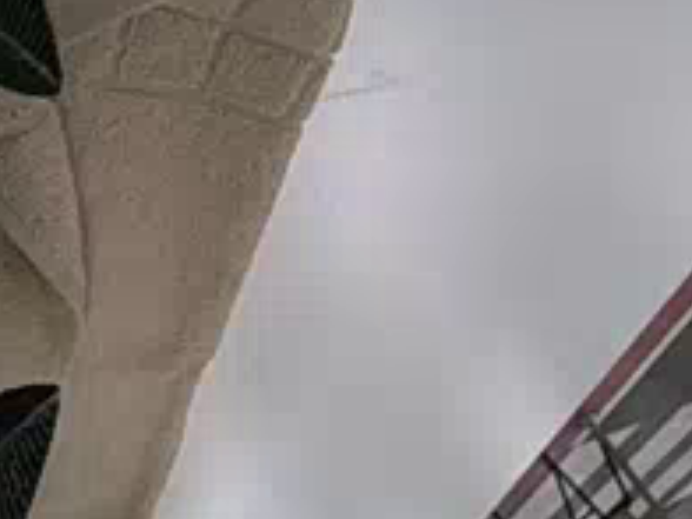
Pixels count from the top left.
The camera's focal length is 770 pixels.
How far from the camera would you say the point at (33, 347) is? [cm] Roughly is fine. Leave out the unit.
30
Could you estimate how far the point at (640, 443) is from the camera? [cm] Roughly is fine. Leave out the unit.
469
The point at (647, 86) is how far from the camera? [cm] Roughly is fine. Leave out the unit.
40
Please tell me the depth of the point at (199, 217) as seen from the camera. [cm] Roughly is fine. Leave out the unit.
29
